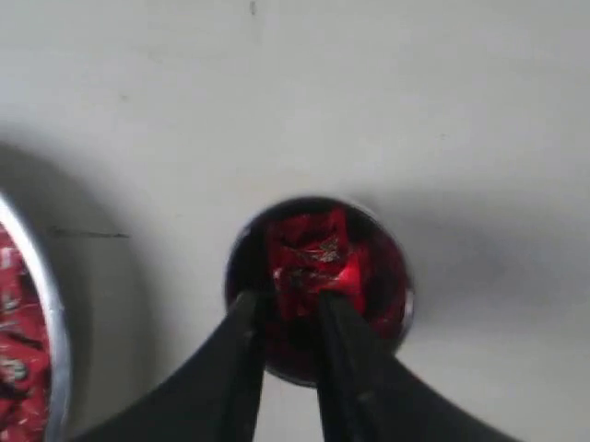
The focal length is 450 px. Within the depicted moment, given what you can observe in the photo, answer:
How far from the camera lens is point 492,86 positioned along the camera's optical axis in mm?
232

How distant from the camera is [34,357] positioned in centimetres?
21.2

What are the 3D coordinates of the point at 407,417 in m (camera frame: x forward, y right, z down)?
(0.065, 0.016, 0.031)

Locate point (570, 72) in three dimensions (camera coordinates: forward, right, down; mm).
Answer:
(231, 140, -66)

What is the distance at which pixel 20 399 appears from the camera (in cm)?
21.7

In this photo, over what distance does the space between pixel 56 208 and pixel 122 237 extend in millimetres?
38

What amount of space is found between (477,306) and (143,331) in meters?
0.171

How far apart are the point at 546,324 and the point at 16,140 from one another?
0.945ft

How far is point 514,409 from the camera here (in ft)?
0.748

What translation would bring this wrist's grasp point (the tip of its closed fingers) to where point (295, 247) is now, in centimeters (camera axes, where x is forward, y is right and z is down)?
(6.1, 0.1, -1.4)

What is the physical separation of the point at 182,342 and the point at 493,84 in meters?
0.208

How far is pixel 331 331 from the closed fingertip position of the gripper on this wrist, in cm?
2.7

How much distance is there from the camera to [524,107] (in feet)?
0.759

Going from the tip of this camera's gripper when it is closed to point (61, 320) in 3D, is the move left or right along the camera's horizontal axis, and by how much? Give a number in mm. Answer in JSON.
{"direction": "left", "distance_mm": 102}

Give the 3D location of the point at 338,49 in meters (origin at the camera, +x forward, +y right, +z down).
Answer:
(0.236, 0.024, -0.079)

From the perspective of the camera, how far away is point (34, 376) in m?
0.214

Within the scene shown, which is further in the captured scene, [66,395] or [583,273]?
[583,273]

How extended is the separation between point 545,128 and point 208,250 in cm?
18.2

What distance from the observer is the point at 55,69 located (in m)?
0.242

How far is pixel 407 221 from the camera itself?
23.2 cm

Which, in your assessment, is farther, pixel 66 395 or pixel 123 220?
pixel 123 220

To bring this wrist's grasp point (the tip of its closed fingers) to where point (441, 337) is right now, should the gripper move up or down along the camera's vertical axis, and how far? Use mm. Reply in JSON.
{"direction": "down", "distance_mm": 37}

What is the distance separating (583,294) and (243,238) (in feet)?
0.581

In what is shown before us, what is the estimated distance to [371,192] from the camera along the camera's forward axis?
233 millimetres
